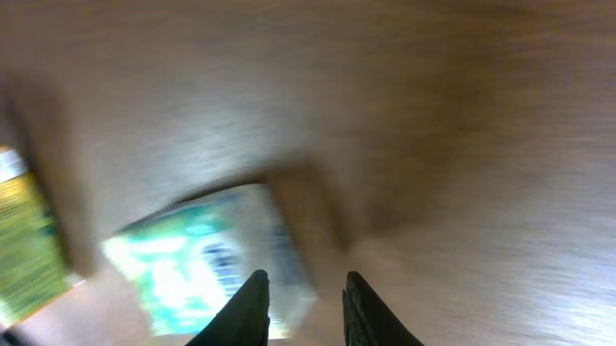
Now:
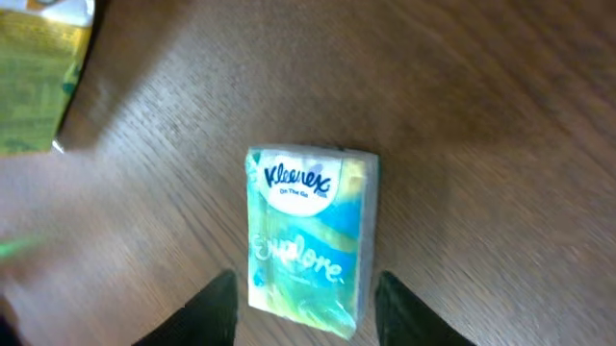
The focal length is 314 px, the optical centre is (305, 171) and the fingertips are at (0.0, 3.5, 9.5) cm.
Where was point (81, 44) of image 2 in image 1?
[31, 189]
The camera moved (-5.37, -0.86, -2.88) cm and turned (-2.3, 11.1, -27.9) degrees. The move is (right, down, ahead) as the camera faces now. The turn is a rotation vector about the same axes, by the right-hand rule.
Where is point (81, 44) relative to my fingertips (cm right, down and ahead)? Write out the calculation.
Same point in image 1: (31, 189)
Lens distortion: small
Corrected for the turn = (31, 189) rotated by (2.3, -11.1, 27.9) degrees = (-66, 2)
Parallax in x = -66 − 81 = -147 px
Pixels from centre = -66 − 305 = -371 px
Depth = (focal length × move right − pixels from centre × move ahead) ÷ parallax = (314 × (-5.37) − (-371) × (-2.88)) ÷ (-147) = (-1686.18 − 1068.48) ÷ (-147) = -2754.66 ÷ (-147) = 18.7 cm
Right of the camera ≈ -13.5 cm
Down from the camera ≈ -7.7 cm
Offset = (right, down, depth) − fingertips = (-13.5, -7.7, 18.7) − (0.0, 3.5, 9.5) = (-13.5, -11.2, 9.2) cm
Would the fingertips close on that exact spot? no
